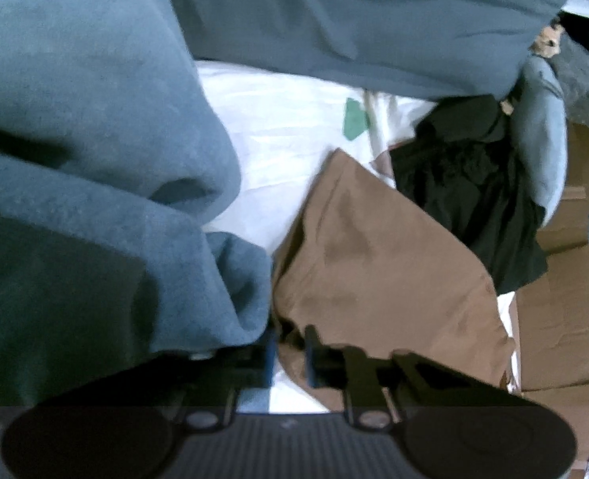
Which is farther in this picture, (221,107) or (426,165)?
(426,165)

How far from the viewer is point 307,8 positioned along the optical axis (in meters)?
0.188

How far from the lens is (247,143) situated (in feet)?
0.748

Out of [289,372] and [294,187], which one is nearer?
[289,372]

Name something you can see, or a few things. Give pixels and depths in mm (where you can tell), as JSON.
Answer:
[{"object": "bulky blue-grey garment", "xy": [92, 181]}, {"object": "black garment", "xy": [470, 190], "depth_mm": 289}, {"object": "white sheet", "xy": [275, 114], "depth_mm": 250}]

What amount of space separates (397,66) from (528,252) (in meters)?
0.278

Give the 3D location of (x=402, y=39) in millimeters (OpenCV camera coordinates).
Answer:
(106, -200, 227)

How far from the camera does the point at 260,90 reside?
0.248 metres

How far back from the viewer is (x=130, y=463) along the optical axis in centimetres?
3.6

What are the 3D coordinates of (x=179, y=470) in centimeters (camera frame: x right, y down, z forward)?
(-2.1, 4.1, 3.7)

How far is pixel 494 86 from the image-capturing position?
0.883ft

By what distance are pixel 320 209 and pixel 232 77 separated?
5.82 inches

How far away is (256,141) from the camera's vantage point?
23.3cm

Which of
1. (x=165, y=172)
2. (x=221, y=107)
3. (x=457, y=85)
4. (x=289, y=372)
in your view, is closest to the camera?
(x=165, y=172)

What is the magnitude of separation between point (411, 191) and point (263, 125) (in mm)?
163

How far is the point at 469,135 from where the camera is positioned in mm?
280

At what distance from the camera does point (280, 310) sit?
0.627ft

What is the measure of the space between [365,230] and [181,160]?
18.2cm
